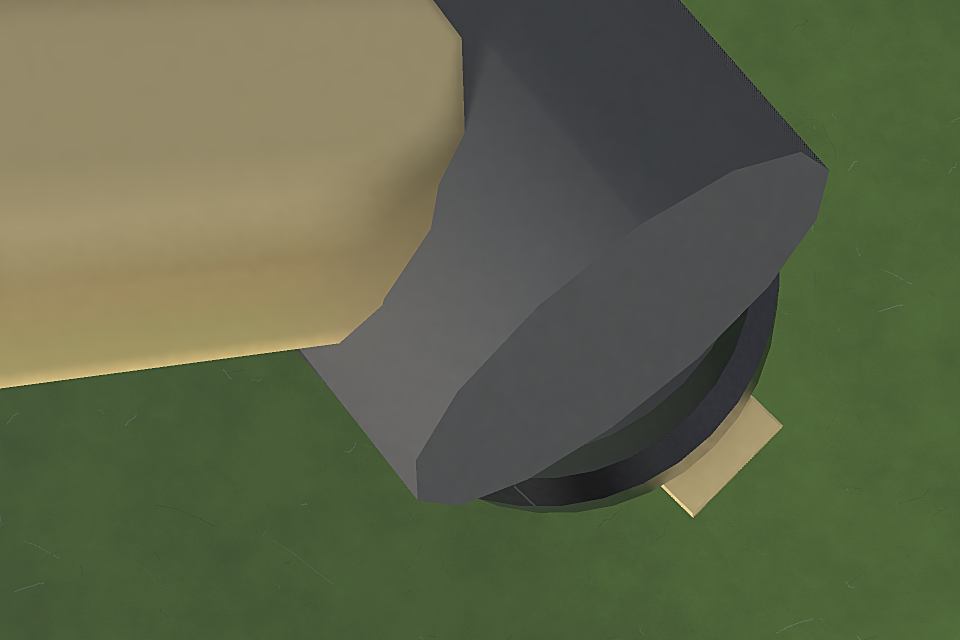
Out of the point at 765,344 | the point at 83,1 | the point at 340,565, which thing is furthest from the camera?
the point at 340,565

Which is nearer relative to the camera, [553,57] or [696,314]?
[553,57]

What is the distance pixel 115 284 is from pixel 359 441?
1675 millimetres

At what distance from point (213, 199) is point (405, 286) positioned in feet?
0.109

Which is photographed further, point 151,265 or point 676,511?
point 676,511

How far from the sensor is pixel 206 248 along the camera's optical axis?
29.9 cm

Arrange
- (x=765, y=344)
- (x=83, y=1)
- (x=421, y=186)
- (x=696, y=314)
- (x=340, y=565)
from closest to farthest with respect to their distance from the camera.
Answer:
(x=83, y=1) → (x=421, y=186) → (x=696, y=314) → (x=765, y=344) → (x=340, y=565)

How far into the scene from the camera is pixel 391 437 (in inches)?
13.19

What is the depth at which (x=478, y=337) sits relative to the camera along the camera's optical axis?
319 mm

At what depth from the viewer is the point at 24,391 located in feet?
6.351

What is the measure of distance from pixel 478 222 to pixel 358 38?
0.024 metres

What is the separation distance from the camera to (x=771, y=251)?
1.170ft

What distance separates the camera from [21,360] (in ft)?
0.964

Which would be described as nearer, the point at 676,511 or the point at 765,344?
the point at 765,344

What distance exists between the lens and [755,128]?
0.330m

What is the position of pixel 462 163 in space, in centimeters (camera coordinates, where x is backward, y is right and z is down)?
(-32.1, -0.2, -1.7)

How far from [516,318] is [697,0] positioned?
1917 millimetres

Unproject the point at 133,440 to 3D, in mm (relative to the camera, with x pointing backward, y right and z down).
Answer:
(-1933, -230, 80)

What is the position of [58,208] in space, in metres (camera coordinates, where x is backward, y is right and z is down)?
(-0.283, -0.041, -0.011)

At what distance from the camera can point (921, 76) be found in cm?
221.6

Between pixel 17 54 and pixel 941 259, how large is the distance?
1.891 m

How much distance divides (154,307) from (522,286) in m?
0.042

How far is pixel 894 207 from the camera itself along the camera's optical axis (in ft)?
7.049
